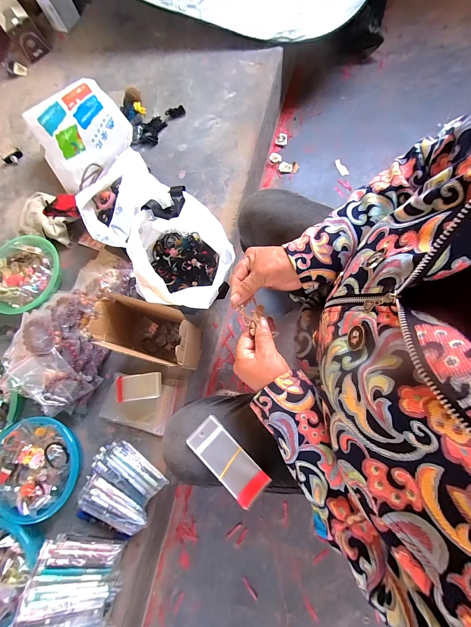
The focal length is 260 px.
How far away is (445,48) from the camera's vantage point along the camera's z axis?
108.8cm

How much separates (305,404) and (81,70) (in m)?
1.50

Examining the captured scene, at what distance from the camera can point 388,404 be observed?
0.19m

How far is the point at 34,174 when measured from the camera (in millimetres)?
933

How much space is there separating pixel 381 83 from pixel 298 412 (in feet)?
4.71

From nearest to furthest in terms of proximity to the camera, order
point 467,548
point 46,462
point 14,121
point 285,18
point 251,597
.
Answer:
point 467,548 < point 46,462 < point 251,597 < point 285,18 < point 14,121

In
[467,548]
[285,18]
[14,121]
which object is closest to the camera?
[467,548]

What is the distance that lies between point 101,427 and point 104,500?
166mm

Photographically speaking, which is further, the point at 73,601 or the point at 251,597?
the point at 251,597

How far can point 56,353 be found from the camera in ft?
2.08

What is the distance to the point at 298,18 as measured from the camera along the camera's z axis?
93.1 centimetres

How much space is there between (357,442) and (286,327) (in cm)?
66.6

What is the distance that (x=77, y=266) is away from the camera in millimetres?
836

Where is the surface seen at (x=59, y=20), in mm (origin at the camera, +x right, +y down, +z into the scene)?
(-737, -1229, 1104)

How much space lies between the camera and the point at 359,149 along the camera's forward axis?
3.394ft

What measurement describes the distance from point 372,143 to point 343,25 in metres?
0.40

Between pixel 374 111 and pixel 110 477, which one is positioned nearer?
pixel 110 477

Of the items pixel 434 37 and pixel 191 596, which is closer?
pixel 191 596

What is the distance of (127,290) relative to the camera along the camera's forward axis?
0.72 m

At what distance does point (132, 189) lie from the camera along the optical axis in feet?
2.39

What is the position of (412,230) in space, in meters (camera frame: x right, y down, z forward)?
(0.150, -0.070, 0.220)

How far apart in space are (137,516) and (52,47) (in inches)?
69.44

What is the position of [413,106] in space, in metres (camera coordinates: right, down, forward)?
(0.710, -0.823, 1.042)
